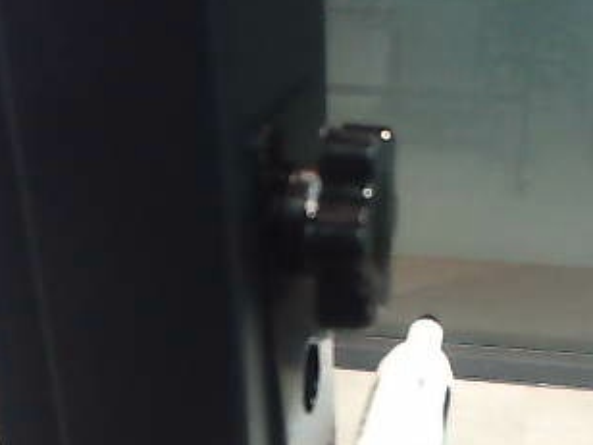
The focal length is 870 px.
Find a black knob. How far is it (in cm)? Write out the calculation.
Position in the image: (337, 212)
Endpoints: (337, 128), (337, 326)
Size in pixels = 326 - 128 = 198 px
Actual size ≈ 2.1 cm
Depth = focal length * actual size / size in pixels = 870 * 2.1 / 198 = 9.2 cm
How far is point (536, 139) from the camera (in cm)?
160.0
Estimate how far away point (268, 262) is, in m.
0.09
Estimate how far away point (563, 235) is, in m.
1.68
